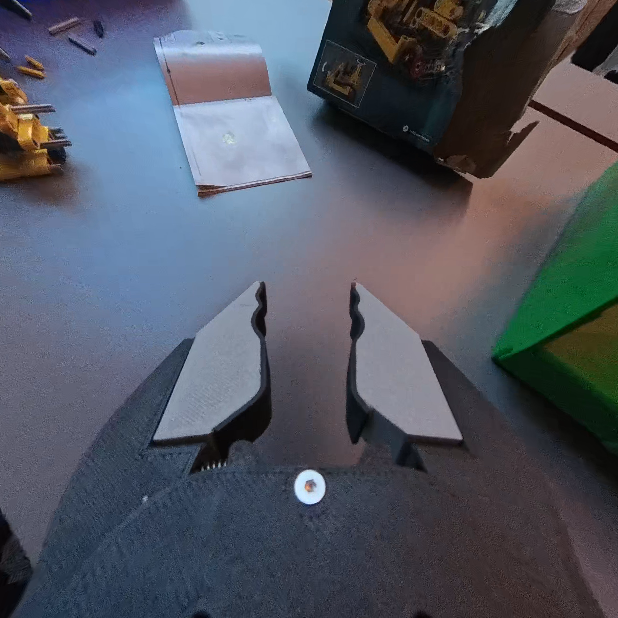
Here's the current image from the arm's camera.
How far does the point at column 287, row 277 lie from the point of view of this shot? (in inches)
7.4 in

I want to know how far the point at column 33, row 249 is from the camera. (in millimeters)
178 mm

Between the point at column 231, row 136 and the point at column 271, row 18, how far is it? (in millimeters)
264 mm

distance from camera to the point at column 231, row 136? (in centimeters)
23.9 cm

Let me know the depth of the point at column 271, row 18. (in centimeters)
35.4 cm

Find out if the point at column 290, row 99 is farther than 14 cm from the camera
yes

